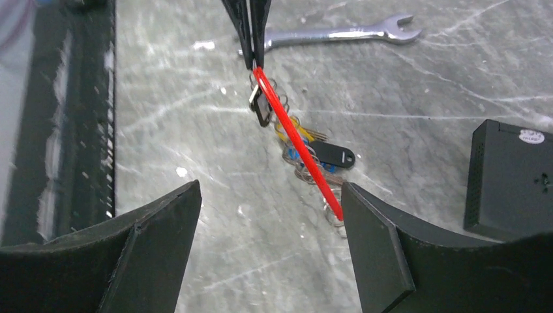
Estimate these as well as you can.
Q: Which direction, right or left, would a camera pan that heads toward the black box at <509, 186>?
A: Right.
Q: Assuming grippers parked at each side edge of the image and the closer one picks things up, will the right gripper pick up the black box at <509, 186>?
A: Yes.
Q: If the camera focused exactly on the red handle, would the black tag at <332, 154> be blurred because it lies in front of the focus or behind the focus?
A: Behind the focus.
